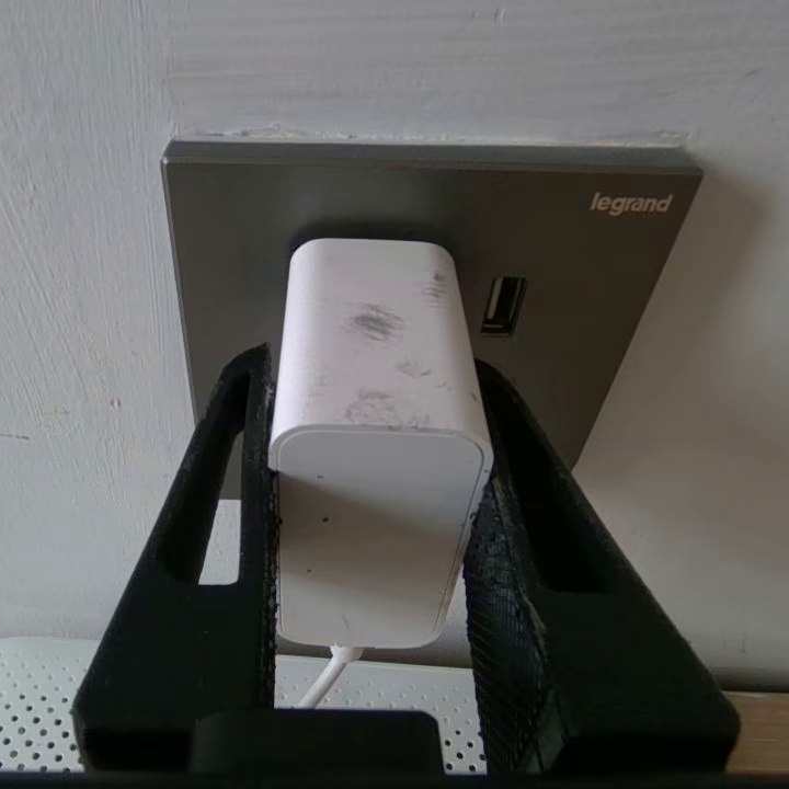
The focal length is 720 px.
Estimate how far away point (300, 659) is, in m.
0.216
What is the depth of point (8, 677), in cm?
20.9
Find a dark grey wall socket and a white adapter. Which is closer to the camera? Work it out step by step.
Dark grey wall socket: pixel (583, 284), depth ≈ 12.5 cm
White adapter: pixel (377, 362), depth ≈ 10.2 cm
Compare the depths: 10.2 < 12.5
Closer to the camera: white adapter
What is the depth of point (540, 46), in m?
0.106
